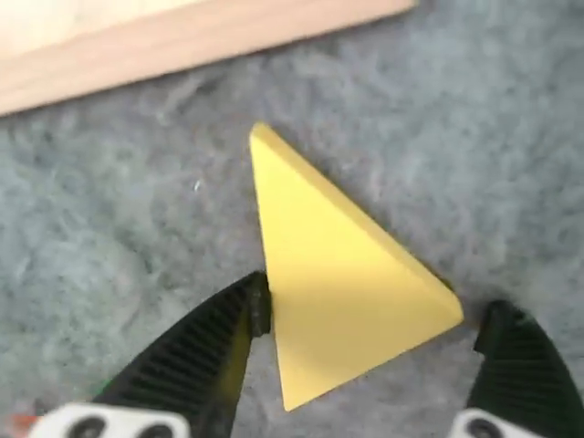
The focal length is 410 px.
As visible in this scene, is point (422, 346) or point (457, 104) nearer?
point (457, 104)

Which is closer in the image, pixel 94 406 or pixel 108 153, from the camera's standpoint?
pixel 94 406

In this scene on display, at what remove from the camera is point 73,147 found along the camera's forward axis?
0.366 feet

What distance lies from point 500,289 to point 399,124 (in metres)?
0.062

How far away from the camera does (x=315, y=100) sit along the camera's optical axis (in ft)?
0.333

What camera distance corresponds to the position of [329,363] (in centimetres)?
12.9

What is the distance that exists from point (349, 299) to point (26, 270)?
10.4 cm

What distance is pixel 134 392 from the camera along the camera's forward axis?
0.081 metres

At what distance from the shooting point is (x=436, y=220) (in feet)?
0.378

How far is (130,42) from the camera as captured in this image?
9.4 cm

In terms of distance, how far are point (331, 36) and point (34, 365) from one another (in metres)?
0.159

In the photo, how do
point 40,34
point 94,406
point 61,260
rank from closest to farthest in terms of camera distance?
point 94,406
point 40,34
point 61,260

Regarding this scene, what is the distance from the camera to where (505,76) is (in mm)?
97

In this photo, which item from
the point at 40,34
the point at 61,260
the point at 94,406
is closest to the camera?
the point at 94,406

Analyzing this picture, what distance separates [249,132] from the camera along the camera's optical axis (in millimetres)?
106

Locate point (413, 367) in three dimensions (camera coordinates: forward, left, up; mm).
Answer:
(146, -45, -53)

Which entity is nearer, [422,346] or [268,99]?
[268,99]

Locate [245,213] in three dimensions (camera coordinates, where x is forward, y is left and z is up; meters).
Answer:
(0.118, 0.012, 0.001)

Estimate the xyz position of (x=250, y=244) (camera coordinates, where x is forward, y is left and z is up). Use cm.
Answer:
(12.3, 1.1, -0.9)

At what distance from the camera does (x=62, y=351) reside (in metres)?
0.154

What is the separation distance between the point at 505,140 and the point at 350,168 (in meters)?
0.039

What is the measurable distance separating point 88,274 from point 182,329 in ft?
0.174

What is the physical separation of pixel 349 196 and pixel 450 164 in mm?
27
